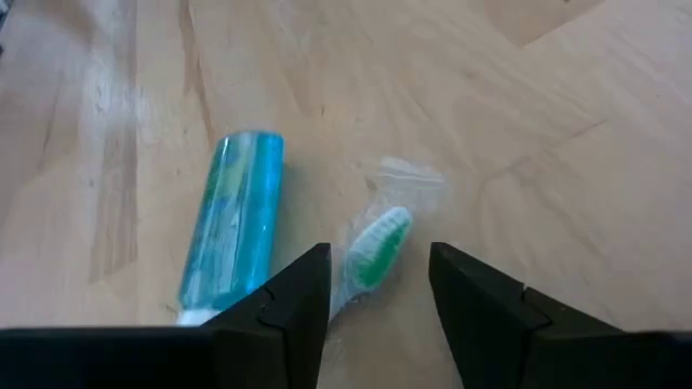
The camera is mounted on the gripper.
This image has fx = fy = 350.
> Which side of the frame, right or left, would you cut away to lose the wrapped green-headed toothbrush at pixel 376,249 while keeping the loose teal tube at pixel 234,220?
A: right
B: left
A
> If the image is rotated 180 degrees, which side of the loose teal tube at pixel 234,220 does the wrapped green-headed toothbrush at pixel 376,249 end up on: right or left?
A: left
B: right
A
